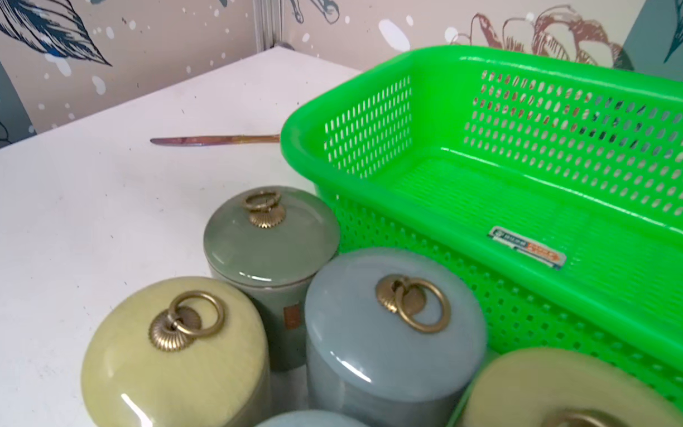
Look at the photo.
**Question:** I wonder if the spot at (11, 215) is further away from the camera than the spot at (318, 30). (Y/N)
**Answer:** N.

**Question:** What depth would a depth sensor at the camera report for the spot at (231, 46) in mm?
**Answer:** 726 mm.

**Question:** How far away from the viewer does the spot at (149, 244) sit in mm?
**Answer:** 316 mm.

